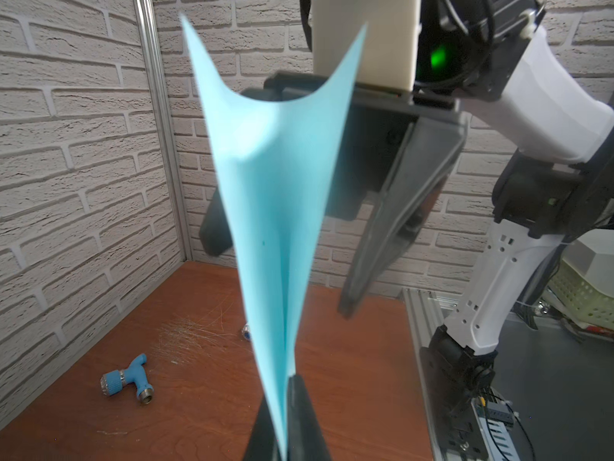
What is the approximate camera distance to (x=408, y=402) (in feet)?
1.625

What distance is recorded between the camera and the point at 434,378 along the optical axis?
1.676 feet

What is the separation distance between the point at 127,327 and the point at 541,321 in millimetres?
1040

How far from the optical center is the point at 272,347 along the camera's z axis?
3.13 inches

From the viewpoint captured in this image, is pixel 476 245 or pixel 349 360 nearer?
pixel 349 360

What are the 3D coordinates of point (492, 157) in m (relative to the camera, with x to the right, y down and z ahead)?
(0.408, -0.151, 0.612)

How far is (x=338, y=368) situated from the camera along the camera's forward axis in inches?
21.31

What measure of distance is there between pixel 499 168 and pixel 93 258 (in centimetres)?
94.5

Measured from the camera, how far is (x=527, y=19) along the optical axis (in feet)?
0.650

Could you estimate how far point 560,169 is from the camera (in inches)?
12.99

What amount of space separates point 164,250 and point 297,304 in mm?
825

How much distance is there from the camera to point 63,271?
1.619 feet

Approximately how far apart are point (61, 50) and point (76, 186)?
23.8 cm

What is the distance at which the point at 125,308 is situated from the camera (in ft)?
2.153

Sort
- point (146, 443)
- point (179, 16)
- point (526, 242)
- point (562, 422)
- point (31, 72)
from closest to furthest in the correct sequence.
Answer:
point (526, 242) → point (146, 443) → point (31, 72) → point (562, 422) → point (179, 16)

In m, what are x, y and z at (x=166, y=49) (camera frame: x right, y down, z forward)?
(-0.361, -0.431, 0.640)

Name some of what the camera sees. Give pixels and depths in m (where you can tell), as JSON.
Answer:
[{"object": "paper", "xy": [274, 191]}, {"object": "small blue tap fitting", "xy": [127, 379], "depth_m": 0.458}]

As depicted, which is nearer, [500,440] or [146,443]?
[146,443]
